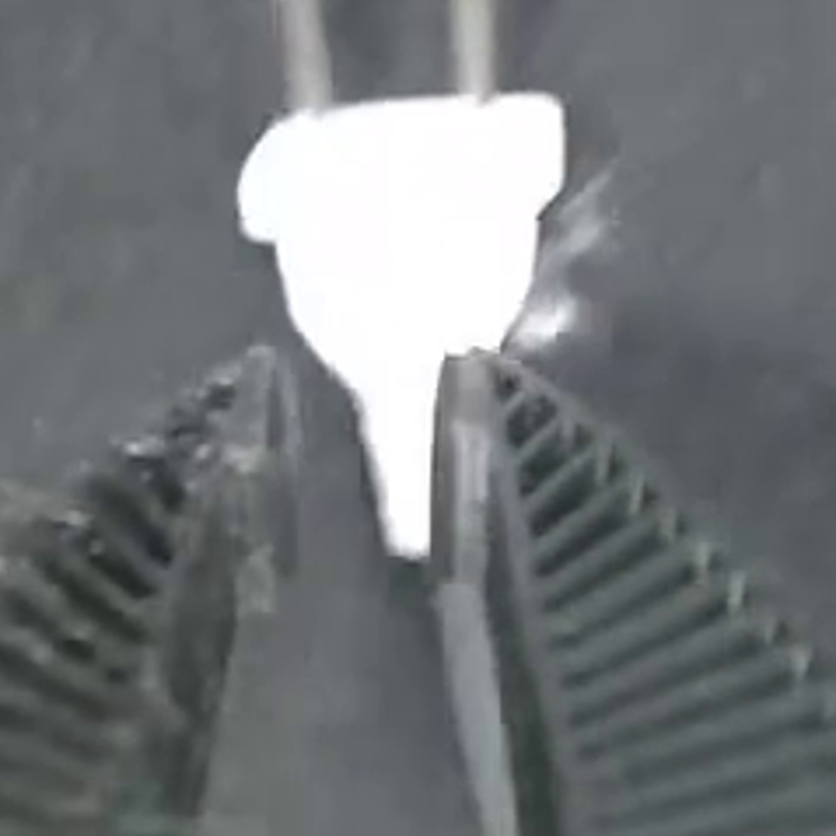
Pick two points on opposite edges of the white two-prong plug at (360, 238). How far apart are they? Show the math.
Physical size ≈ 2.6 cm
Edge pixels: (239, 213), (533, 274)
Apparent size = sqrt((533 - 239)^2 + (274 - 213)^2) = 300 px
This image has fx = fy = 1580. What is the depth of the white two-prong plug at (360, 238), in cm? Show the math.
Depth = focal length * physical size / apparent size = 1580 * 2.6 / 300 = 13.7 cm
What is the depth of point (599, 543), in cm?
10.3
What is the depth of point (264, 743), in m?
0.152
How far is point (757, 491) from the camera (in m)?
0.146
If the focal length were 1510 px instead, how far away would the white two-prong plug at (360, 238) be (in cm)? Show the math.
Depth = focal length * physical size / apparent size = 1510 * 2.6 / 300 = 13.1 cm
